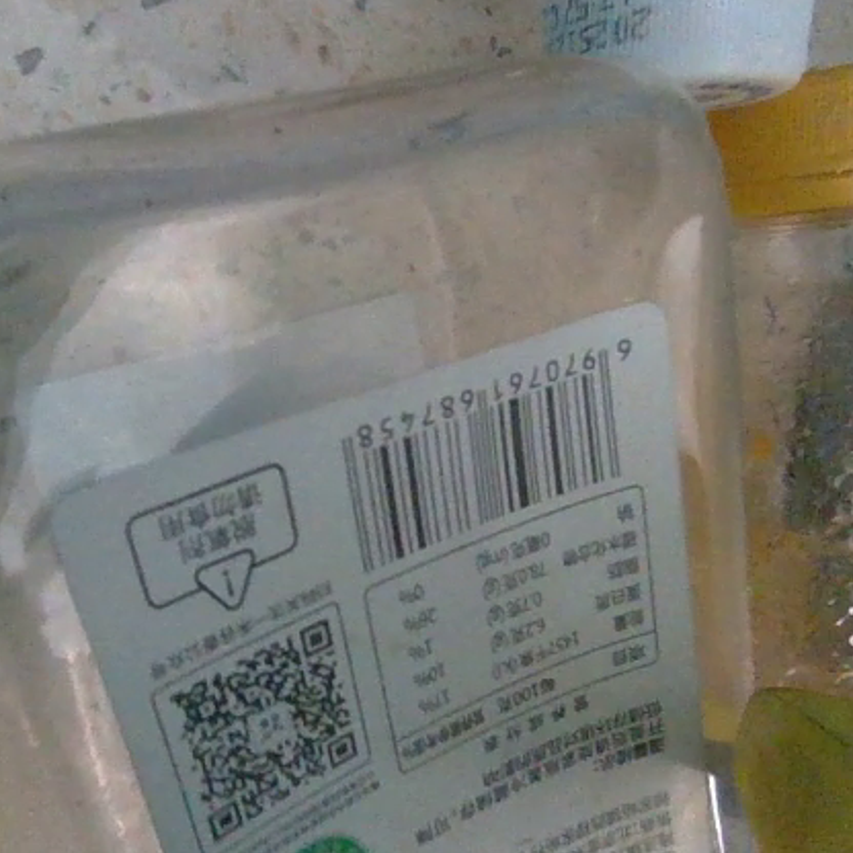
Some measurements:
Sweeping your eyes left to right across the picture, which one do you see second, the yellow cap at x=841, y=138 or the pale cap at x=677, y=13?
The yellow cap.

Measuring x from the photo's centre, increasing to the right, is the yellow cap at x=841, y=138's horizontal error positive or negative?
Positive.

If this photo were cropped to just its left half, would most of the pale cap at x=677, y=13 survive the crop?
No.

